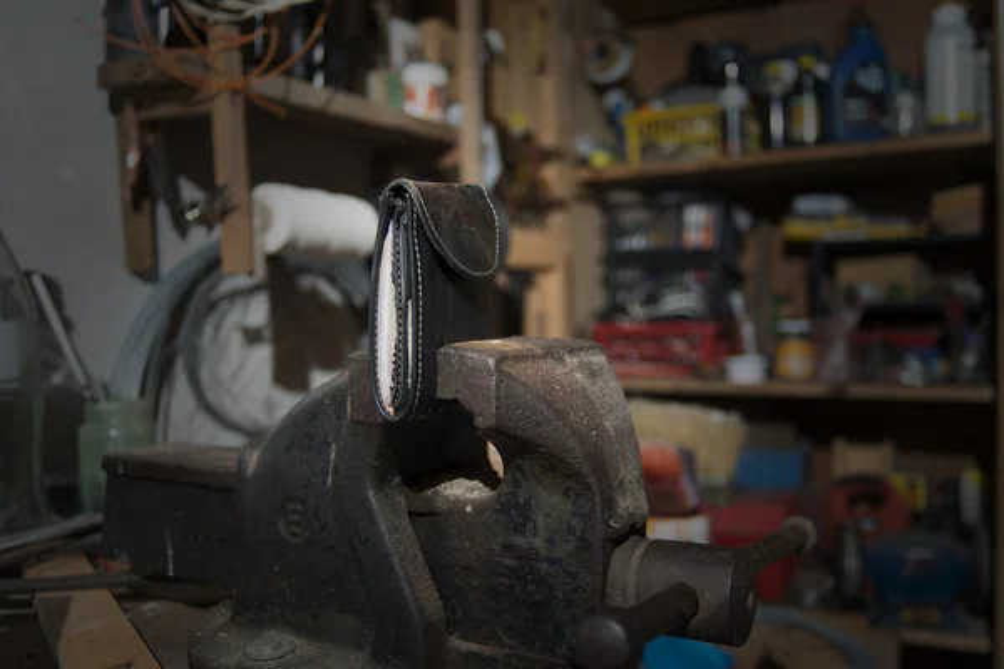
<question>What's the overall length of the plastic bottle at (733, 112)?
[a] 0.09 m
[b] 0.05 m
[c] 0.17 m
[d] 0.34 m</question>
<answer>[c]</answer>
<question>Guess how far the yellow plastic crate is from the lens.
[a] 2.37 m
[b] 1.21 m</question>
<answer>[a]</answer>
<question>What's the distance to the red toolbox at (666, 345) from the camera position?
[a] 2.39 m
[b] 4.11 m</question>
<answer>[a]</answer>
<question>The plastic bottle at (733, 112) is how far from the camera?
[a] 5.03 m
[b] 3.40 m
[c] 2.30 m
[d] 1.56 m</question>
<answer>[c]</answer>
